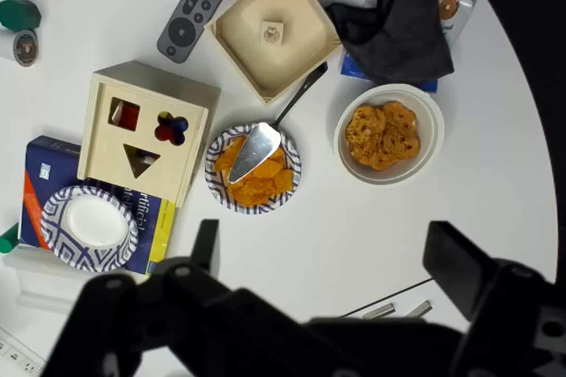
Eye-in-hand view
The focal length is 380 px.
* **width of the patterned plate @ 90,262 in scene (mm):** 151
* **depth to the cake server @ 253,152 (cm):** 58.0
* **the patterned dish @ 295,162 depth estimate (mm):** 592
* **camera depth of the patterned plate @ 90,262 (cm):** 63.8
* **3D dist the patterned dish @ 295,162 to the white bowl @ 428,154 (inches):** 7.6
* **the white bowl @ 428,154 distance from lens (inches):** 21.9
